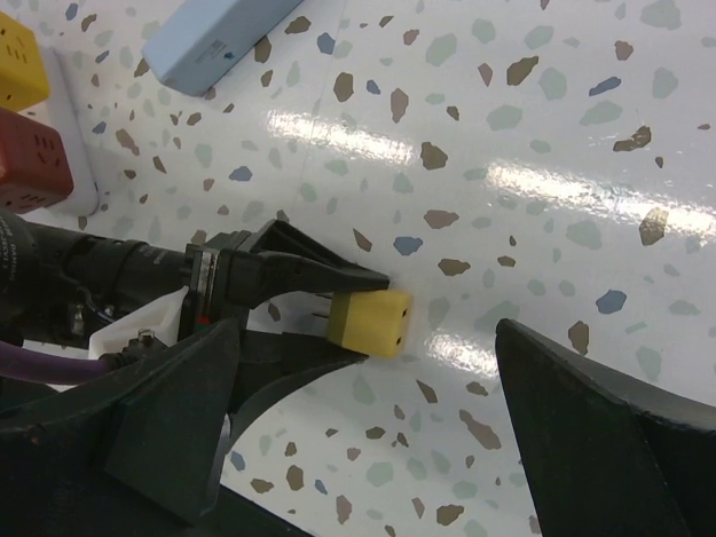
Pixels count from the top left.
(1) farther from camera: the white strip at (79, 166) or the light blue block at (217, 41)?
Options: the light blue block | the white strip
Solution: the white strip
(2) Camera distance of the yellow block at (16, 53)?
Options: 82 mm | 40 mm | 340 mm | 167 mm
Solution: 340 mm
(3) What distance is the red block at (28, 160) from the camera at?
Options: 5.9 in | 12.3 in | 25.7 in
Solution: 12.3 in
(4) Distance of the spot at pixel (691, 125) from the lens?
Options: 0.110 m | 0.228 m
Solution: 0.228 m
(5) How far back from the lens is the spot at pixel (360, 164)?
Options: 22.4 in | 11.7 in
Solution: 11.7 in
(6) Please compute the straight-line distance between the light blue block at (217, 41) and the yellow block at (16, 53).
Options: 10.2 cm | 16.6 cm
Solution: 16.6 cm
